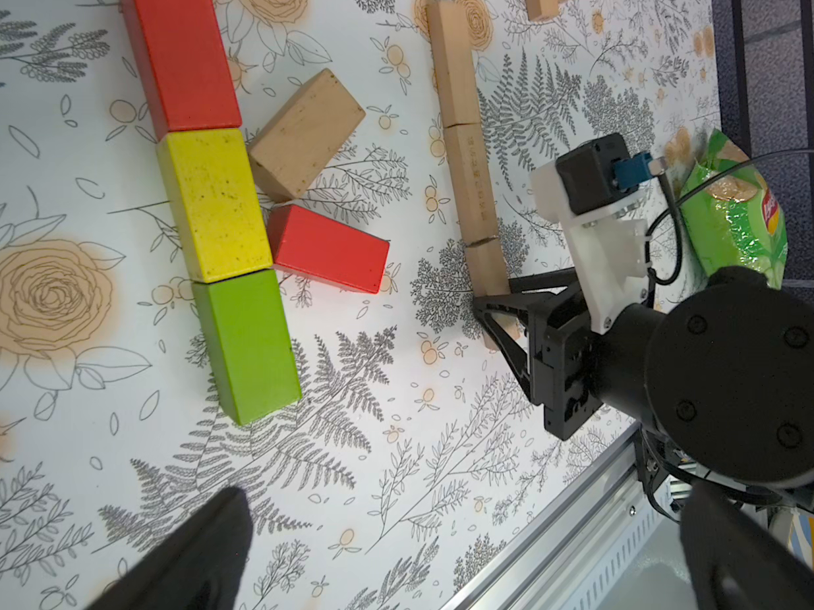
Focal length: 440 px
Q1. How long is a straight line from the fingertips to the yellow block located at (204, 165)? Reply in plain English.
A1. The yellow block located at (204, 165) lies roughly 164 mm from the fingertips.

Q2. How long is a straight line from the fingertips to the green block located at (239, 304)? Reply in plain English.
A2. The green block located at (239, 304) lies roughly 141 mm from the fingertips.

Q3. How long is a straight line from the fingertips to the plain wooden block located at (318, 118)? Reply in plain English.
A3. The plain wooden block located at (318, 118) lies roughly 182 mm from the fingertips.

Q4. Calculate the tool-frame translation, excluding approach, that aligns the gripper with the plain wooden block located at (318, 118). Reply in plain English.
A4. In gripper coordinates, pointing the fingers straight at the plain wooden block located at (318, 118) calls for a shift of 69 mm to the left and 45 mm up.

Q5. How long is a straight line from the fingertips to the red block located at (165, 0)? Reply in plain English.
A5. The red block located at (165, 0) lies roughly 205 mm from the fingertips.

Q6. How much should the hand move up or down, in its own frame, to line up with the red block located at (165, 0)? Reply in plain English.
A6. For the arm to point straight at the red block located at (165, 0), its up/down shift in the gripper's frame is 93 mm up.

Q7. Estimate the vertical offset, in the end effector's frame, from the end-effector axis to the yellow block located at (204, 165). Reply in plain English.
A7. For the arm to point straight at the yellow block located at (204, 165), its up/down shift in the gripper frame is 35 mm up.

